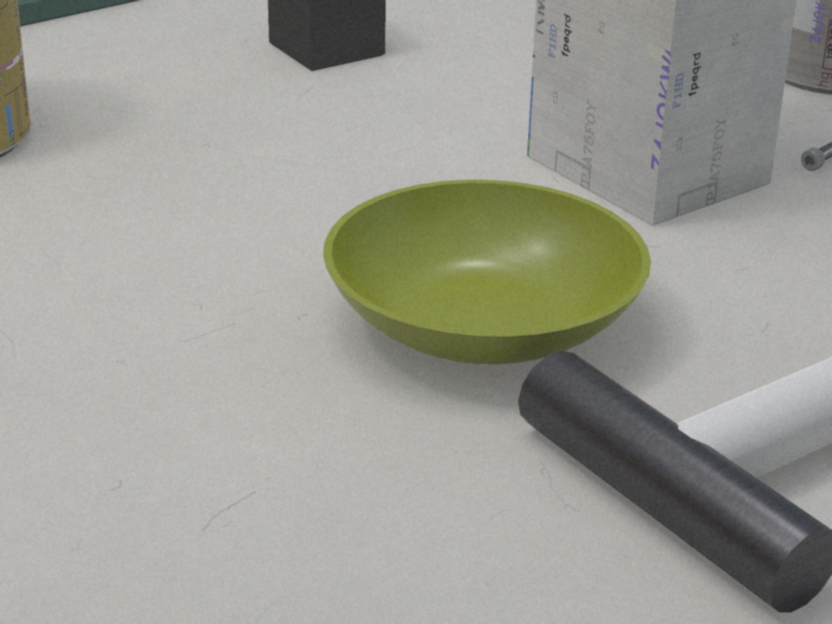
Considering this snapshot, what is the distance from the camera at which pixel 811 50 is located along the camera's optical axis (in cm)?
76.3

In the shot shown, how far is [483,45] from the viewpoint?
2.687ft

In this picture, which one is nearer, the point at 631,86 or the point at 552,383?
the point at 552,383

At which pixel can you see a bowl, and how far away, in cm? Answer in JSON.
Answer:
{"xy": [486, 268], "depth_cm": 61.2}

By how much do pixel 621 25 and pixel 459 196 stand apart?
9.3cm

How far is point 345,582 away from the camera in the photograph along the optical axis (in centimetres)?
46.3

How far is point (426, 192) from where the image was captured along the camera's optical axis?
0.616m

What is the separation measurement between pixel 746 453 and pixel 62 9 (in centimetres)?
48.8

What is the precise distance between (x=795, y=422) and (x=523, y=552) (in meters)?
0.094

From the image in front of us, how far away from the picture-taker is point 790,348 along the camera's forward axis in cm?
57.7

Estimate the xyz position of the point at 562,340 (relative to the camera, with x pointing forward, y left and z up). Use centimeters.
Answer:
(53.5, -4.8, -0.9)

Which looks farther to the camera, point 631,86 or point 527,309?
point 631,86

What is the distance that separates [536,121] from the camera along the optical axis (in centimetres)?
69.5

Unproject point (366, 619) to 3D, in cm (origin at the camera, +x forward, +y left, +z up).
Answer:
(45.0, 1.3, -8.4)

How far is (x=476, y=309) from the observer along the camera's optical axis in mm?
588

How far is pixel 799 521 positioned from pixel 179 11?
51.0 cm

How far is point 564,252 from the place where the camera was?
1.995 feet

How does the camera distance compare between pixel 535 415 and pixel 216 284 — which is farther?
pixel 216 284
